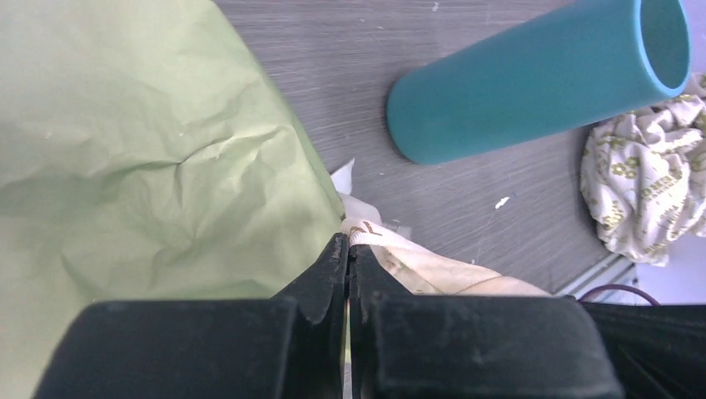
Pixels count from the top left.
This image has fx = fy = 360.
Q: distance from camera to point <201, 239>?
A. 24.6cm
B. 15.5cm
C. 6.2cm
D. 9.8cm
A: A
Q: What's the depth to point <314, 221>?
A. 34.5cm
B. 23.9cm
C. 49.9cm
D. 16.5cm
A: B
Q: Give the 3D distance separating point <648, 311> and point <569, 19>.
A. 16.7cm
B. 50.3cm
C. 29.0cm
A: A
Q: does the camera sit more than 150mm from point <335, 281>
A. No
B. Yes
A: A
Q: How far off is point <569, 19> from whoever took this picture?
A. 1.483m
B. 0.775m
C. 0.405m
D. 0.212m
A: D
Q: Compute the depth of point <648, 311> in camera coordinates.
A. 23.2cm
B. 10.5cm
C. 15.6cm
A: C
